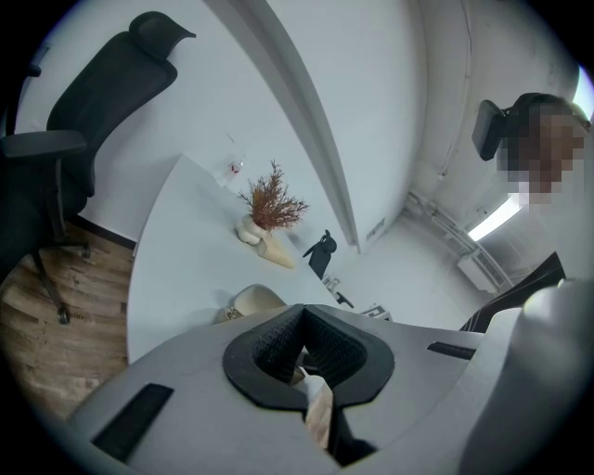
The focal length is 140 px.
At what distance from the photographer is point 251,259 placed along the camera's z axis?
444mm

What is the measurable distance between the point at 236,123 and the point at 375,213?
7.142ft

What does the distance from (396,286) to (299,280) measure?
9.932 feet

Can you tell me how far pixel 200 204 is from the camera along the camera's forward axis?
394 millimetres

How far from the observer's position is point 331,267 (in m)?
2.97

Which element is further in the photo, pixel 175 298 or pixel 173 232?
pixel 173 232

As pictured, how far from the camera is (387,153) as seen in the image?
1.21 meters

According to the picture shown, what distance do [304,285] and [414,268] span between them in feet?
10.62

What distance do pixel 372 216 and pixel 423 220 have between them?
6.092ft

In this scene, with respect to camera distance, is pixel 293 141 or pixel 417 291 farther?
pixel 417 291

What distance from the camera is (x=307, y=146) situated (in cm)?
90.4

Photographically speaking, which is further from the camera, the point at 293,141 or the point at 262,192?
the point at 293,141

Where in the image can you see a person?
(543, 140)

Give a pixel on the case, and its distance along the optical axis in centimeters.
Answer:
[255, 301], 24.5 centimeters

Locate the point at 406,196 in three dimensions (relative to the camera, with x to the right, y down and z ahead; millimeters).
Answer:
(2275, -911, 2502)

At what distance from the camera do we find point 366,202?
1640mm

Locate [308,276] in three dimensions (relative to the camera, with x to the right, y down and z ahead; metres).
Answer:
(0.058, 0.234, 0.841)

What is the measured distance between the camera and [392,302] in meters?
2.54

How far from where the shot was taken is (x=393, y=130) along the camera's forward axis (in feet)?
3.34
